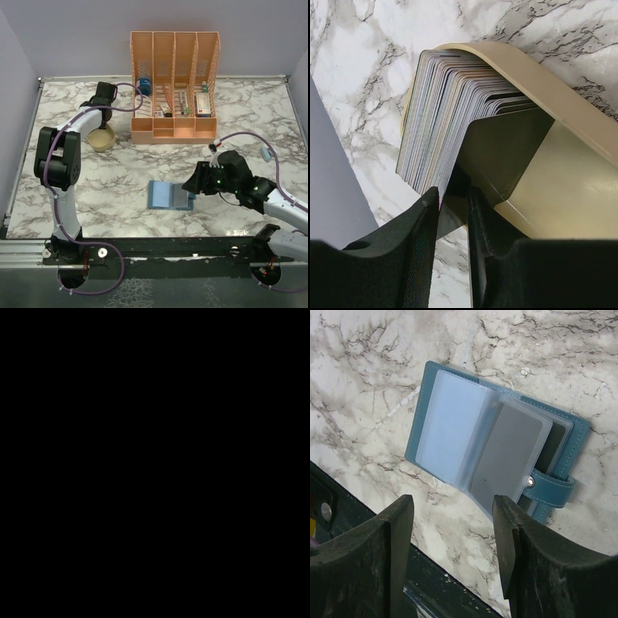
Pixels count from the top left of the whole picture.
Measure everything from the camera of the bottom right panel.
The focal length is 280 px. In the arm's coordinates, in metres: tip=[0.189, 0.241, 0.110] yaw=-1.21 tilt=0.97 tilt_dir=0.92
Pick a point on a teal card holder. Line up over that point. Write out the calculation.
Teal card holder: at (426, 393)
Going straight down, the gripper lands at: (513, 483)
Offset right in the picture ≈ -0.100 m
Offset up in the picture ≈ 0.075 m
Picture right, in the arm's axes = (cos(yaw), sin(yaw)) = (cos(-1.21), sin(-1.21)) = (0.353, -0.936)
Picture up, in the arm's axes = (-sin(yaw), cos(yaw)) = (0.936, 0.353)
Move = offset right · picture right + offset up · picture up = -0.100 · (0.353, -0.936) + 0.075 · (0.936, 0.353) = (0.035, 0.120) m
Target = tip + move = (0.189, 0.241) + (0.035, 0.120) = (0.224, 0.361) m
Length of the move = √(0.035² + 0.120²) = 0.125 m
Lined up before the move (within 0.02 m)? 0.125 ≥ 0.02, so no
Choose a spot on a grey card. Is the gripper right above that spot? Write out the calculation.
Grey card: at (514, 451)
Going straight down, the gripper lands at: (513, 483)
Offset right in the picture ≈ -0.005 m
Offset up in the picture ≈ 0.022 m
Picture right, in the arm's axes = (cos(yaw), sin(yaw)) = (cos(-1.21), sin(-1.21)) = (0.353, -0.936)
Picture up, in the arm's axes = (-sin(yaw), cos(yaw)) = (0.936, 0.353)
Move = offset right · picture right + offset up · picture up = -0.005 · (0.353, -0.936) + 0.022 · (0.936, 0.353) = (0.019, 0.012) m
Target = tip + move = (0.189, 0.241) + (0.019, 0.012) = (0.208, 0.253) m
Length of the move = √(0.019² + 0.012²) = 0.022 m
Lined up (within 0.02 m)? 0.022 ≥ 0.02, so no
